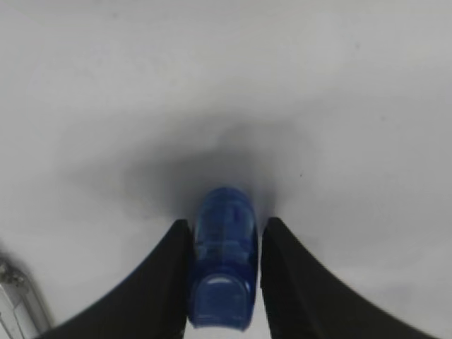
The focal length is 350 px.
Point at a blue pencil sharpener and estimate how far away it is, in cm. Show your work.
Pixel: (222, 268)
Opposite edges: (194, 255), (257, 261)
Apparent size = √((257 - 194)² + (261 - 255)²) = 63 px
True size ≈ 1.8 cm
Depth = focal length × true size / apparent size = 350 × 1.8 / 63 = 10.0 cm
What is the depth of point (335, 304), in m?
0.070
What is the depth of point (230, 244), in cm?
9.6
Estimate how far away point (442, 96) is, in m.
0.103
